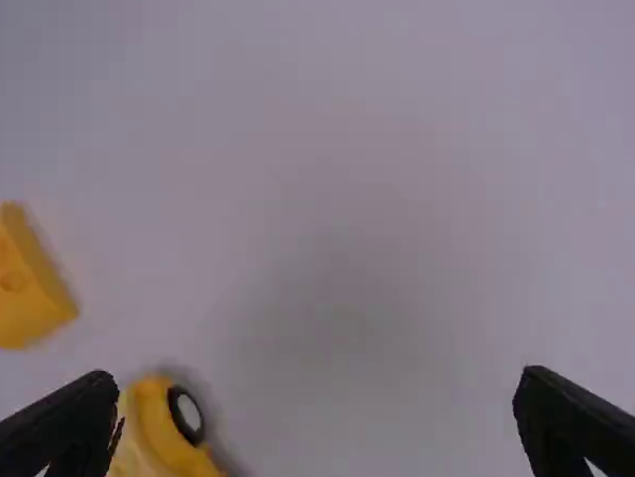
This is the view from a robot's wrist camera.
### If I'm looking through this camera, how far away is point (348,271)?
200 mm.

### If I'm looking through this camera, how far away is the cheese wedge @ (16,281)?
177 mm.

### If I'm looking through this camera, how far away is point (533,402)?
88 mm.

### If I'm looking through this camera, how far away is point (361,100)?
205 mm.

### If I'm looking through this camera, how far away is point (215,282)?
197 mm.

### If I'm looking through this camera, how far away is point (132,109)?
199 mm.

